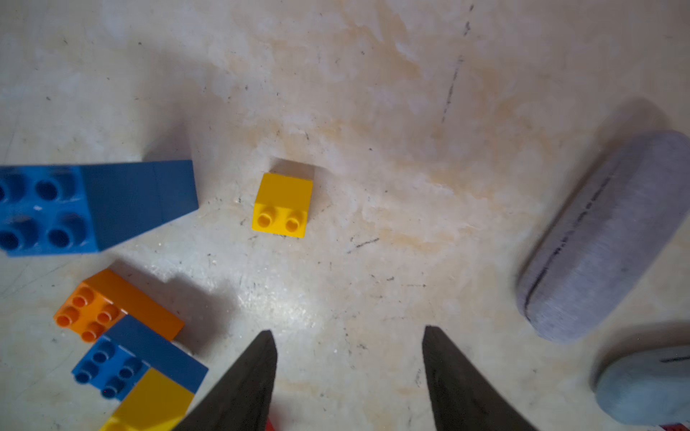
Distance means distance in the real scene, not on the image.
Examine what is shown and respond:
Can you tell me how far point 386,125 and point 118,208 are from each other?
0.153m

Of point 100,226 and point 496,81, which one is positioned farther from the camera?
point 496,81

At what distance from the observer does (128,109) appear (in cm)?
15.3

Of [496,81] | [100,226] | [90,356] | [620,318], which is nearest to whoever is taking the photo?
[100,226]

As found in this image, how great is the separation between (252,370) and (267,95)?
0.482 feet

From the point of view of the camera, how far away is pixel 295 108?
0.163 m

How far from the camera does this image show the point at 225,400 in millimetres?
62

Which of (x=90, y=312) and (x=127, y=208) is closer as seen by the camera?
(x=127, y=208)

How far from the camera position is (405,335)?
205 millimetres

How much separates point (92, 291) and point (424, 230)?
9.00 inches

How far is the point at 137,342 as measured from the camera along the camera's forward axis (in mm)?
151

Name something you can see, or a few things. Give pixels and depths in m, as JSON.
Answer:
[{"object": "loose yellow brick", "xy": [282, 204], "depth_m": 0.146}]

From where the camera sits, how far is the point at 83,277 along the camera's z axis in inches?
6.70

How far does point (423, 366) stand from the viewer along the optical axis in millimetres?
213

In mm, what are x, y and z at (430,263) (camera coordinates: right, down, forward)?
(67, 39, 194)

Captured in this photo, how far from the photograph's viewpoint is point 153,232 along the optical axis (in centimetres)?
16.9

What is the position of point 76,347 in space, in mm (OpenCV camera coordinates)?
(-202, 94, 179)

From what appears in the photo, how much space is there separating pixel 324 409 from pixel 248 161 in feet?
0.673
